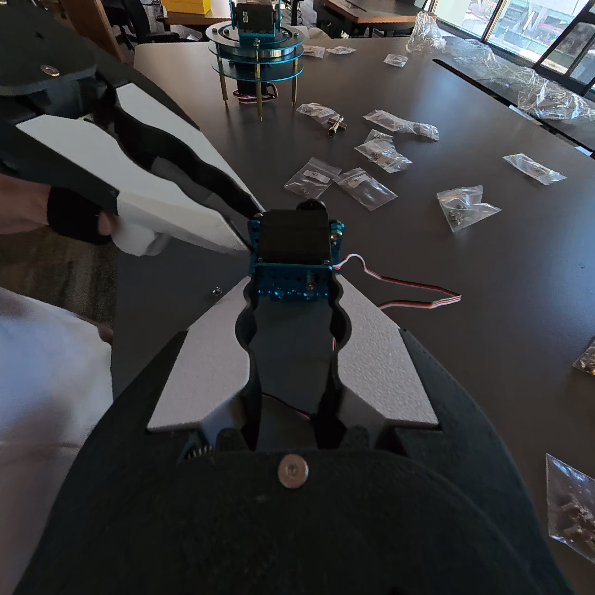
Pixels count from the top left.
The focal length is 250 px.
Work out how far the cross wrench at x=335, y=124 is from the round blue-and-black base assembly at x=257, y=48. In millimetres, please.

120 millimetres

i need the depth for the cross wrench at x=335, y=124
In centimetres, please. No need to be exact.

34 centimetres

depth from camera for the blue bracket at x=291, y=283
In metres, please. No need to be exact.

0.14 metres

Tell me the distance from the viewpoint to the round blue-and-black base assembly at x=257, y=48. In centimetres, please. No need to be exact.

28 centimetres

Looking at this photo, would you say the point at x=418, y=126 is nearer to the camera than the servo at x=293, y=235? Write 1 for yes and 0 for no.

0

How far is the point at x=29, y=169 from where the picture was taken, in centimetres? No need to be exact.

10 centimetres

